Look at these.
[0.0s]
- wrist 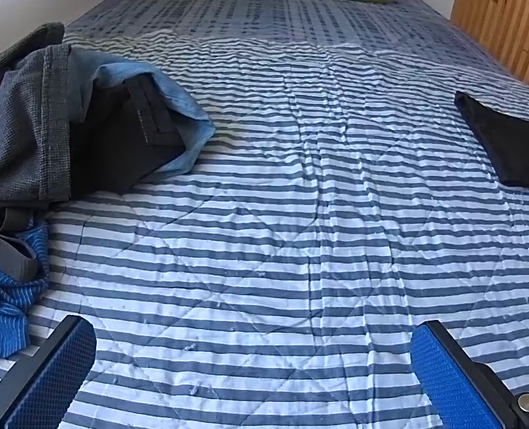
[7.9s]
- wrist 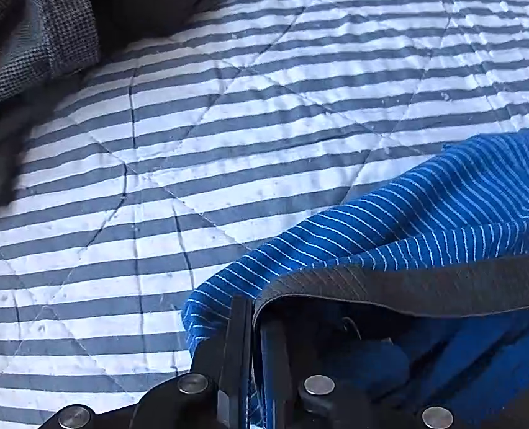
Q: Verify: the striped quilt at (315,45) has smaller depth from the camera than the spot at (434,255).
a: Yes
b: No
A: b
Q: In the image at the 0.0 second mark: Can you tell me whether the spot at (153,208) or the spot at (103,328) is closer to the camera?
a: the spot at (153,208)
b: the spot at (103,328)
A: b
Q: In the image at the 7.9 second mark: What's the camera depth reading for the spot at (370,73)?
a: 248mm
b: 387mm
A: a
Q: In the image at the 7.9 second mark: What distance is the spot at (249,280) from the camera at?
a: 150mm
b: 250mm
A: a
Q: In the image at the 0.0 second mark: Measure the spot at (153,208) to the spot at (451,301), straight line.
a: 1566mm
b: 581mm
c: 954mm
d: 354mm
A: d
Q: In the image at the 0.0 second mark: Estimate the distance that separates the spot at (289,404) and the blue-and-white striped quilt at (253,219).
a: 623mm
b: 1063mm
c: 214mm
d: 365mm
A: c
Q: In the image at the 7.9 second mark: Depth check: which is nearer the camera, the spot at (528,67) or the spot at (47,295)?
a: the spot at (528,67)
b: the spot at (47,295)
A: b
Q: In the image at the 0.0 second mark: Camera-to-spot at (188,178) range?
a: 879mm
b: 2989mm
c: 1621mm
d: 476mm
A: d
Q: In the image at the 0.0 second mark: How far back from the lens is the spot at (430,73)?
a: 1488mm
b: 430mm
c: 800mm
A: c
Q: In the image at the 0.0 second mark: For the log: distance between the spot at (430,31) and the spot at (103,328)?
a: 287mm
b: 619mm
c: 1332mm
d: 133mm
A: c
